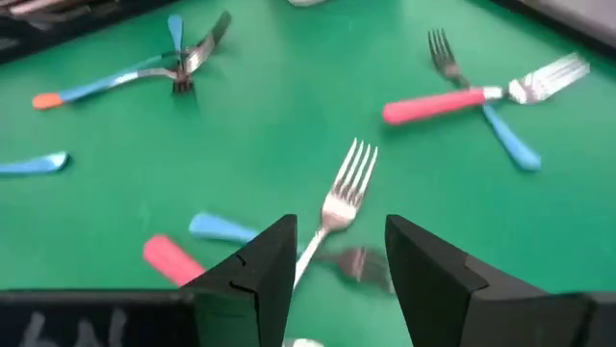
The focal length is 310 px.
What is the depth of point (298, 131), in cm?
29.4
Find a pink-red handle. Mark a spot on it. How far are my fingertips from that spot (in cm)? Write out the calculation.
Where the fingertips would meet: pixel (342, 228), depth ≈ 10.9 cm
Pink-red handle: pixel (414, 110), depth ≈ 27.6 cm
Ahead = object depth - fingertip depth = 27.6 - 10.9 = 16.7 cm
Right of the fingertips ≈ 7.9 cm
Down from the fingertips ≈ -7.5 cm
Straight-line distance = √(ahead² + right² + down²) = √(16.7² + 7.9² + (-7.5)²) = 19.9 cm
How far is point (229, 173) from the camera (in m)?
0.274
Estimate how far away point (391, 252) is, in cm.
9.7
